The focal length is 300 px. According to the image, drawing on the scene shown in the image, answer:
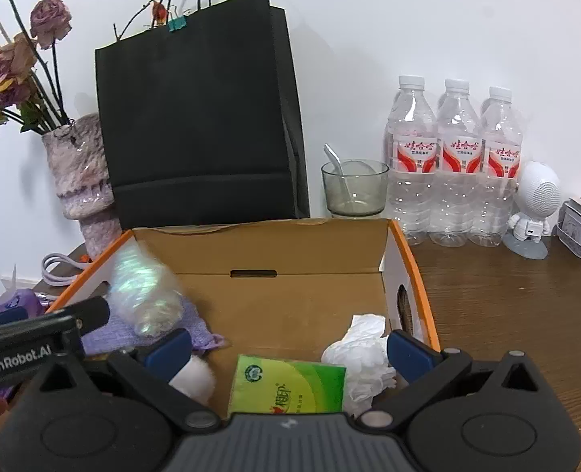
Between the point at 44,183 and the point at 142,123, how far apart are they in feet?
1.454

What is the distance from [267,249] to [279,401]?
209mm

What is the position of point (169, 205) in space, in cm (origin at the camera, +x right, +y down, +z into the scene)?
(-15.2, -4.0, 35.6)

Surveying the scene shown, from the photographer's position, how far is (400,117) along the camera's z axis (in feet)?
1.076

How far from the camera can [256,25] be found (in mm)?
236

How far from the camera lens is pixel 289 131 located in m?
0.293

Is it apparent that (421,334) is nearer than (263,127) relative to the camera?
Yes

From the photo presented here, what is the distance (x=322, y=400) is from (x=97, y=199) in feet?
1.334

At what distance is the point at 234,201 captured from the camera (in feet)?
1.098

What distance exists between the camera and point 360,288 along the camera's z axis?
32.0cm

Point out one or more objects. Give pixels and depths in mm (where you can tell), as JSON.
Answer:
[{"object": "glass bowl", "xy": [353, 187]}, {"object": "pompom", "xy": [195, 379], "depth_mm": 187}, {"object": "green tissue pack", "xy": [289, 385], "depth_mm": 156}, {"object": "white figurine", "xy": [535, 208], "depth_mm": 313}]

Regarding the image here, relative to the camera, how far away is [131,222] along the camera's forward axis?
0.375 m

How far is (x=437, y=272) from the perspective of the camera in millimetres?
337

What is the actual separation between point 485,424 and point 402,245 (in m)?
0.225

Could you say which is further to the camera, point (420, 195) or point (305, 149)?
point (305, 149)

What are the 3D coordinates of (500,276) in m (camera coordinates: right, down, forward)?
(0.269, 0.045, 0.312)

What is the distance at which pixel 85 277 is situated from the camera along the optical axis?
0.885 ft

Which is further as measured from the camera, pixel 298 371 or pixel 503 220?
pixel 503 220
